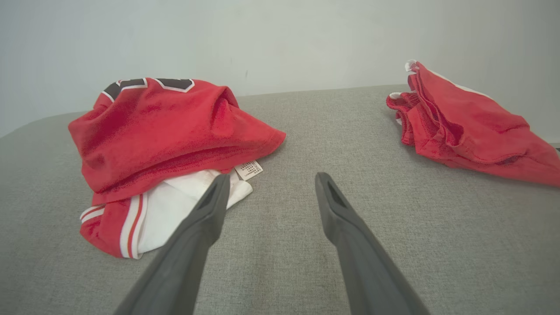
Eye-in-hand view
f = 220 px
What distance is the point at (317,119) from the camera at? Give it in cm. Leave out the unit. -> 31.9
Need depth of the garment seen at (166,131) from the camera. Give it in cm. Leave out the unit. -> 20.0
Say how far the point at (390,111) is from the garment seen at (166,131). Give it in cm. Leave out the unit. -> 30.4
Is the point at (313,43) located more distant from the camera compared to the point at (95,296)? Return a boolean. -> True
What's the depth of the point at (295,13) in this frame? Give it in cm. Leave out the unit. -> 47.1
Which sits in front relative to the camera, the point at (135,247) or the point at (390,111)? -> point at (135,247)
